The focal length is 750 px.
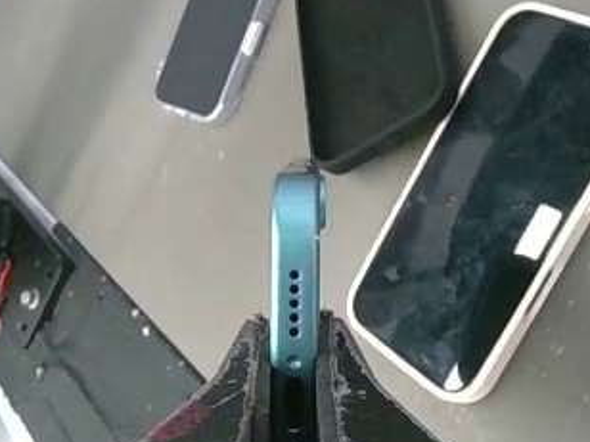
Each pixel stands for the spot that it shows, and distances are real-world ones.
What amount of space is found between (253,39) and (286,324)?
0.321 meters

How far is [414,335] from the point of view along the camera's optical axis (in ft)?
0.965

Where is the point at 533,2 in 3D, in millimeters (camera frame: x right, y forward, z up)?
(98, 306, 90)

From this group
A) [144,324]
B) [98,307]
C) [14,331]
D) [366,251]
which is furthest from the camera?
[14,331]

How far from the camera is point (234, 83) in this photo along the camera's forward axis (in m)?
0.418

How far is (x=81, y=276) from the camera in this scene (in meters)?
0.489

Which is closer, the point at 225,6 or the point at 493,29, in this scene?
the point at 493,29

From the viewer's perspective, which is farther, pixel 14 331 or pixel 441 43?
pixel 14 331

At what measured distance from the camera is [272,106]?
40.3 centimetres

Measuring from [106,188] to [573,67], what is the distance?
1.053ft

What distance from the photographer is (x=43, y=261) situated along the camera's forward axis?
1.684ft

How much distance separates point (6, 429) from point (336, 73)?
1.095ft

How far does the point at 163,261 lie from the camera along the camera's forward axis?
43.6cm

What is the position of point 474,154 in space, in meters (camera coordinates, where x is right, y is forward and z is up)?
(0.071, 0.295, 0.027)

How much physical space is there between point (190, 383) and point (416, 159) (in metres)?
0.168

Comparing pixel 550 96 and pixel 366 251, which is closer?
pixel 550 96

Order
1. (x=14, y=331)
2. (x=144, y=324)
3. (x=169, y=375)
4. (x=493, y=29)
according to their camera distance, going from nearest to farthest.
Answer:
(x=493, y=29)
(x=169, y=375)
(x=144, y=324)
(x=14, y=331)

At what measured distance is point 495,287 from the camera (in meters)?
0.275

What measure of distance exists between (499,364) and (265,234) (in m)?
0.151

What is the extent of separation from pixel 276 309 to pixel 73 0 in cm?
54.5

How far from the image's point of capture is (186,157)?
0.443 metres

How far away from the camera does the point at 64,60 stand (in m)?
0.583

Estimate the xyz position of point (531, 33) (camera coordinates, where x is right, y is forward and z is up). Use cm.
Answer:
(9.2, 29.0, 7.3)
